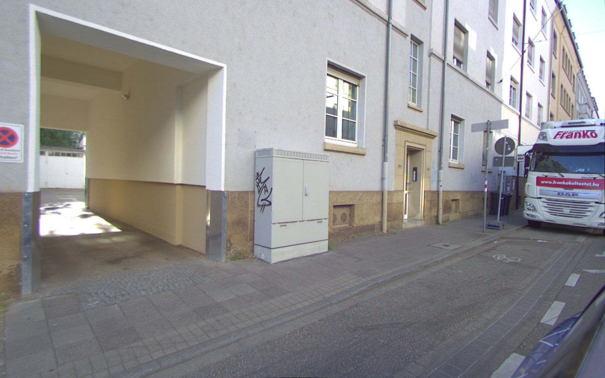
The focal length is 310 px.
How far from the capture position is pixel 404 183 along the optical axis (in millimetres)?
10826

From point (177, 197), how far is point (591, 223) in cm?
1207

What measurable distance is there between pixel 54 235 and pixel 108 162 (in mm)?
3900

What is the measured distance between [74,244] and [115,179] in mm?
4268

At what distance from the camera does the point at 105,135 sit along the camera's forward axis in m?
10.4

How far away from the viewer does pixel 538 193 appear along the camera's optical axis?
10.6 metres

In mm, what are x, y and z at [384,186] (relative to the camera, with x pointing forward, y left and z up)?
(8297, -2295, -21)

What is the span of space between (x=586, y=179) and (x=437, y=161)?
4.37 metres

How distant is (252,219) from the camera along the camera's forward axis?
18.0 ft

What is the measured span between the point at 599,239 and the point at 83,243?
13.0 meters

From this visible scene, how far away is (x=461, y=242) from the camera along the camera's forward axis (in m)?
7.44

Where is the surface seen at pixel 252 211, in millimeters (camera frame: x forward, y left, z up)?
(5455, 798, -438)

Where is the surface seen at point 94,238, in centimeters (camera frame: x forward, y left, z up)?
(653, 426, -107)

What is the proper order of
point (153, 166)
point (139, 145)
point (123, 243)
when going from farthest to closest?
point (139, 145) → point (153, 166) → point (123, 243)

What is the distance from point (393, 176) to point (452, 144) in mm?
4135

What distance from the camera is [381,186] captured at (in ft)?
27.3

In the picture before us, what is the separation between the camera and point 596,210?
9575 mm

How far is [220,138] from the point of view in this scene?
512 cm

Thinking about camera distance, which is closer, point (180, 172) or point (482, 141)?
point (180, 172)

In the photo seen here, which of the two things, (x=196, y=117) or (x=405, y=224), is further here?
(x=405, y=224)

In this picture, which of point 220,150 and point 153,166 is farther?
point 153,166

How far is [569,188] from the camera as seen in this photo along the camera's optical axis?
10.0 m

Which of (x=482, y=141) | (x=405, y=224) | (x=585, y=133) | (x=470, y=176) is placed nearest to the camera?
(x=405, y=224)
